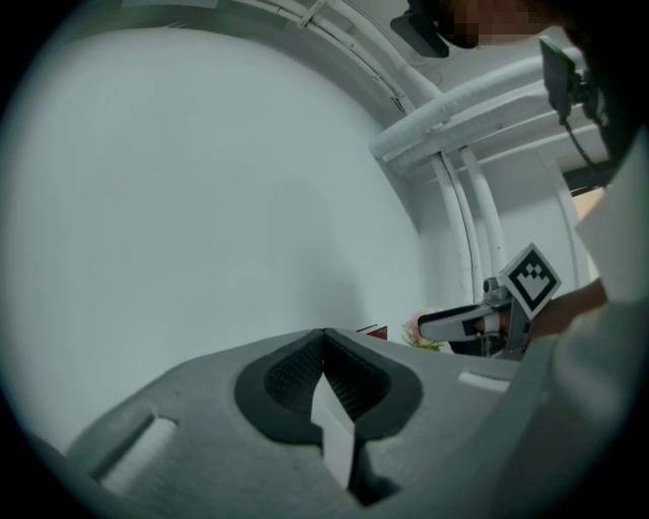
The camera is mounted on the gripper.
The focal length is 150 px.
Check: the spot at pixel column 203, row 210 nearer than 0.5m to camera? yep
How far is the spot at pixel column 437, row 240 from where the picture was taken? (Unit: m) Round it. 0.94m
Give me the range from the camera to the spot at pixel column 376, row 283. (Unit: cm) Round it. 61cm
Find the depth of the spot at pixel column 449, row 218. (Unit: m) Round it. 0.71m
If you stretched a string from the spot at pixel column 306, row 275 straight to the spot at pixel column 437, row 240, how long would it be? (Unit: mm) 1010mm
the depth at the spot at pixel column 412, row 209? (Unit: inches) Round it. 40in
